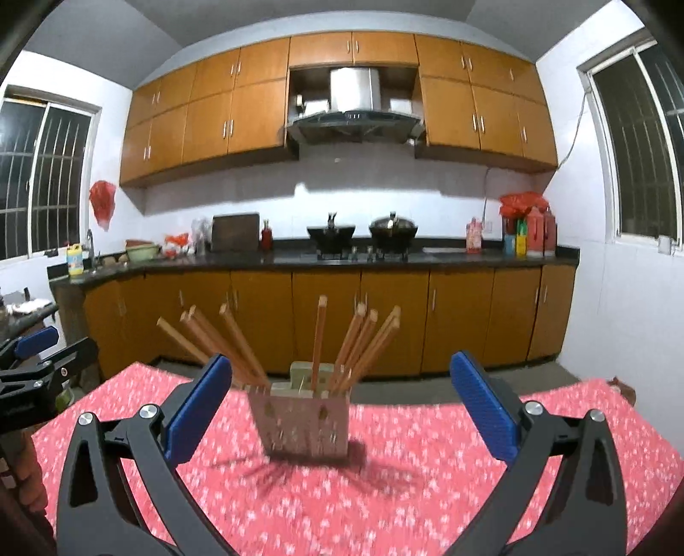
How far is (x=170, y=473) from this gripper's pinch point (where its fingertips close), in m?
0.099

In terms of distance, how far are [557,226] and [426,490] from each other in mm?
2118

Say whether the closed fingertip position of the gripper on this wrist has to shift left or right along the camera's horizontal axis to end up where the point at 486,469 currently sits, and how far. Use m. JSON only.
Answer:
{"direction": "right", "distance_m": 0.214}

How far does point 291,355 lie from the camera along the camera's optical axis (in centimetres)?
155.2

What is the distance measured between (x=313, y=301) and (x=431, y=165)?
53.28 inches

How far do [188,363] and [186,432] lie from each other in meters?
2.043

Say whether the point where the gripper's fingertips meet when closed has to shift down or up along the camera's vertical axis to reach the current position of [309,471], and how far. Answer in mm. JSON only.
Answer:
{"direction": "down", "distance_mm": 242}

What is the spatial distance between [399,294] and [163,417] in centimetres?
142.2

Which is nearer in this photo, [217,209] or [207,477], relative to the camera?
[207,477]

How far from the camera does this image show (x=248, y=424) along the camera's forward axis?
39.5 centimetres

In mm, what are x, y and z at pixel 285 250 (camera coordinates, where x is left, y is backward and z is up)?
(408, -1900, 201)

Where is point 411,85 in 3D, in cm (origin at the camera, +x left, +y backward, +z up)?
(-54.3, -160.7, 150.2)

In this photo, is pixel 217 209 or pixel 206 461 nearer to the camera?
pixel 206 461

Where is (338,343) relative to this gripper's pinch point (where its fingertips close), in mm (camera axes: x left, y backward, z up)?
(17, -1383, -347)

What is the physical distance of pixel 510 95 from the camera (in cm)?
130.1

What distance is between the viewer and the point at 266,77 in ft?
4.613

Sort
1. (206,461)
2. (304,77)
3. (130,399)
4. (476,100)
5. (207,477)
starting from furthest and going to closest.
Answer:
(304,77), (476,100), (130,399), (206,461), (207,477)

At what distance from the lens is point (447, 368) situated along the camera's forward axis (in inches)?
59.49

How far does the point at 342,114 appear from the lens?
4.506ft

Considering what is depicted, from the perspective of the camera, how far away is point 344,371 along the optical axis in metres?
0.265

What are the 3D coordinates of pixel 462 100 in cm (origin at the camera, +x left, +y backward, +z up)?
(-82.6, -135.9, 121.0)

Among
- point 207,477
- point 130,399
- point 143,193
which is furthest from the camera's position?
point 143,193

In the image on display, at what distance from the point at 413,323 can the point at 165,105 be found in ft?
8.307

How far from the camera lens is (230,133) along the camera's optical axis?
4.937 ft

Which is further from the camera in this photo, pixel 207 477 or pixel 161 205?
pixel 161 205

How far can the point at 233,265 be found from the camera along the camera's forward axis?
4.800 feet

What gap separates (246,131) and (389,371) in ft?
5.944
